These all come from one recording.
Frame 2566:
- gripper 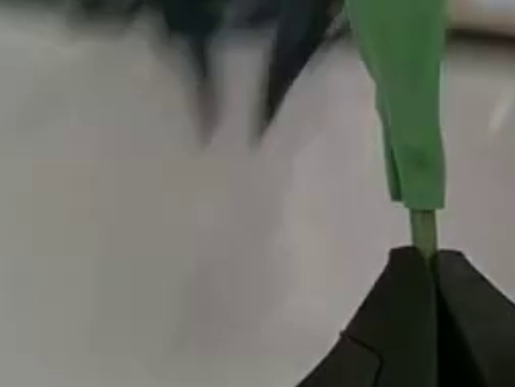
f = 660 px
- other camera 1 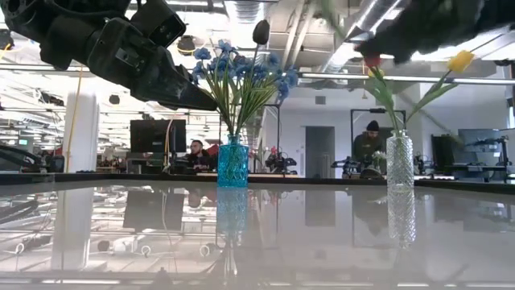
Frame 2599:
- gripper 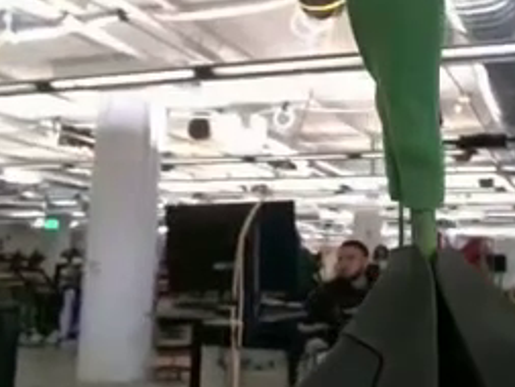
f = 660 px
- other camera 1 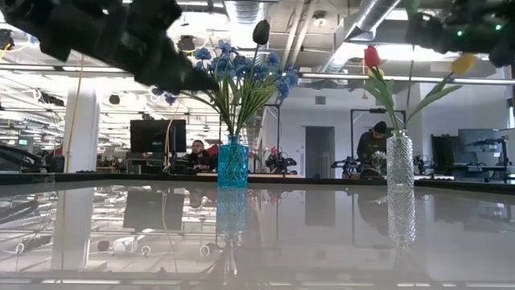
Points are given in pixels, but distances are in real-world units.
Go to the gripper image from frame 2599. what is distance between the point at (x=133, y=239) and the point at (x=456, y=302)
approximately 4944mm
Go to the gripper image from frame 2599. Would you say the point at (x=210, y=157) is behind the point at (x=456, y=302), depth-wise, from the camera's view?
yep
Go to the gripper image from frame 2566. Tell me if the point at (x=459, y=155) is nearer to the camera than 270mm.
nope
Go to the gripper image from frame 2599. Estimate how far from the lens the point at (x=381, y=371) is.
approximately 65mm
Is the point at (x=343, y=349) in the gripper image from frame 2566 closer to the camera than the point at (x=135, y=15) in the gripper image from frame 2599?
yep
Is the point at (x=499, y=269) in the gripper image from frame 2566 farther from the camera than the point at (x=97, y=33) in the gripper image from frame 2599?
nope
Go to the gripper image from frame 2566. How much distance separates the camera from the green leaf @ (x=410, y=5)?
approximately 103mm
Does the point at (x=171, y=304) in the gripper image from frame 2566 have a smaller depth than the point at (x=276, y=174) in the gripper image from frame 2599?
yep
